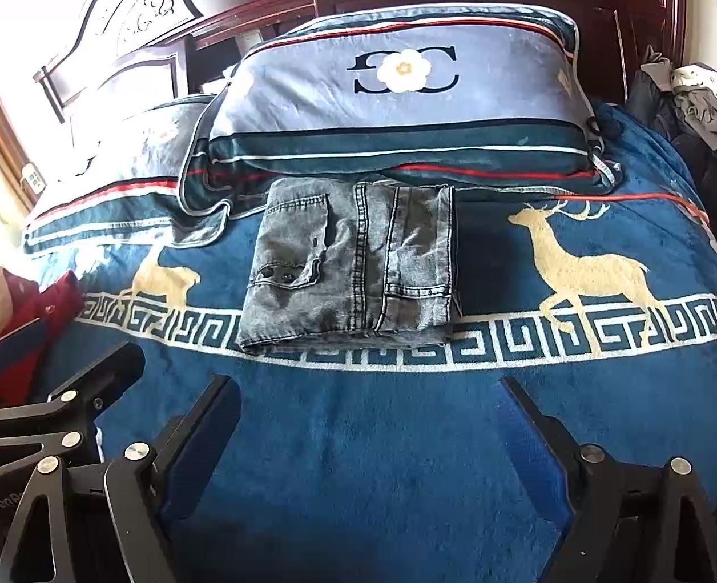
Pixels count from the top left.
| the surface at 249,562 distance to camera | 219 mm |
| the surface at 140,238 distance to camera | 550 mm |
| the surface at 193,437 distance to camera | 83 mm |
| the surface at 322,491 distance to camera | 258 mm |
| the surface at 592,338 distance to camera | 295 mm |
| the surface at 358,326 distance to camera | 319 mm |
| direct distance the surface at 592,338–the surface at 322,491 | 292 mm |
